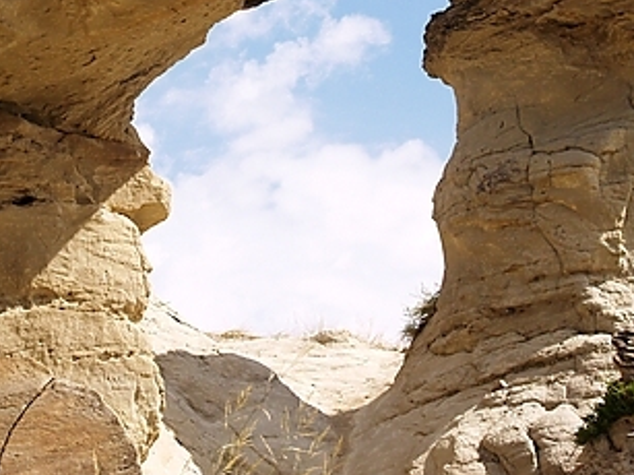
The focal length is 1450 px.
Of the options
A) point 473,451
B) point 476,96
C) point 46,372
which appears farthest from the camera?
point 476,96

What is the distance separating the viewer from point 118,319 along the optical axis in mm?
6709

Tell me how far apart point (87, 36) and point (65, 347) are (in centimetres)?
139

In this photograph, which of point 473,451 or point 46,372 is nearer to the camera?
point 46,372

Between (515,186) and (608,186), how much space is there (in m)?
0.54

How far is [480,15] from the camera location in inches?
366

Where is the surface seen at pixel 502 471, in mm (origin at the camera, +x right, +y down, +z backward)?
(951, 1199, -7666)

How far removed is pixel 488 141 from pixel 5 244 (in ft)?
12.5

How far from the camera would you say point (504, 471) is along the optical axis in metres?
7.66

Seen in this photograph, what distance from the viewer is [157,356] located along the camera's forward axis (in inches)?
382

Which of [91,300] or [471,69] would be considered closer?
[91,300]

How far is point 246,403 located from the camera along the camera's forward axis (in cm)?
940

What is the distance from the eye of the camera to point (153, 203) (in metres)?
7.60

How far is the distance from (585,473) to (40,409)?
2.73 meters

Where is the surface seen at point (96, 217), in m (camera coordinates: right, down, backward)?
(-1.03, -0.09, -6.76)

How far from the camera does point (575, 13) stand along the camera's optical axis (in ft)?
29.5

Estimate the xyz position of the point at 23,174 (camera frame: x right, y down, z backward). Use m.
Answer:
(-1.33, -0.28, -6.52)

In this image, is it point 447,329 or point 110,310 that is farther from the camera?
point 447,329

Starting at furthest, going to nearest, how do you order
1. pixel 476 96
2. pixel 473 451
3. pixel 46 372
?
1. pixel 476 96
2. pixel 473 451
3. pixel 46 372

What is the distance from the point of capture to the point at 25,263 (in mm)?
6393

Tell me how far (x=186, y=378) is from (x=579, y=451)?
9.69 ft

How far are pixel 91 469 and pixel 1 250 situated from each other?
3.83 feet

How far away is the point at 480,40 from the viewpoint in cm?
935
